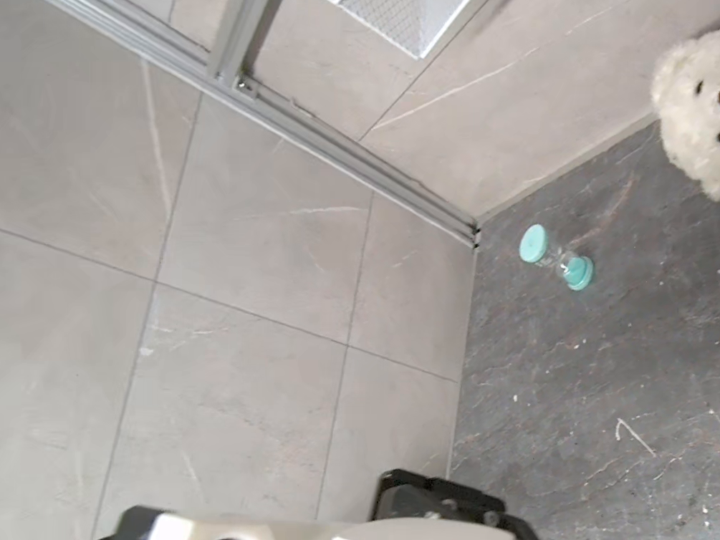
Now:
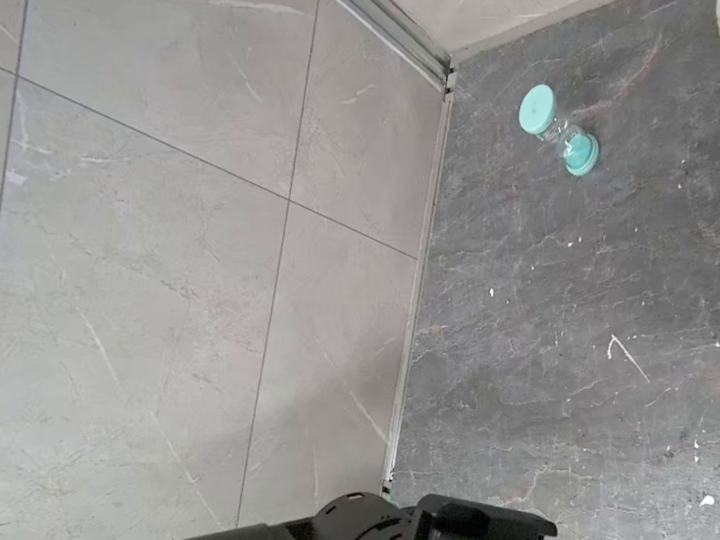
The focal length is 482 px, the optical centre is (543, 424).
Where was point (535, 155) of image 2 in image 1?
[544, 281]
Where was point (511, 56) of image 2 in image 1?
[521, 211]
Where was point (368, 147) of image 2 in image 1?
[412, 297]
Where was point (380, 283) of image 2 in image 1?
[424, 405]
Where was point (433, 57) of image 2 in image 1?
[463, 223]
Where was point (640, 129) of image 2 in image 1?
[625, 244]
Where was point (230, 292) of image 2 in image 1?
[297, 423]
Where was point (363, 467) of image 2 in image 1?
out of view
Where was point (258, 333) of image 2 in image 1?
[320, 456]
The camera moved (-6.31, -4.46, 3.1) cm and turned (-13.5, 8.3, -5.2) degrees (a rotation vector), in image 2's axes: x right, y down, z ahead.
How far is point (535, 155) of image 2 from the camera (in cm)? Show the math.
Match in image 1: (544, 281)
Lens distortion: small, but non-square pixels can throw off triangulation
Depth ≈ 62.8 cm
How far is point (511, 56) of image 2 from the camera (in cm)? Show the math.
Match in image 1: (521, 211)
Lens distortion: small, but non-square pixels can throw off triangulation
Depth ≈ 66.9 cm
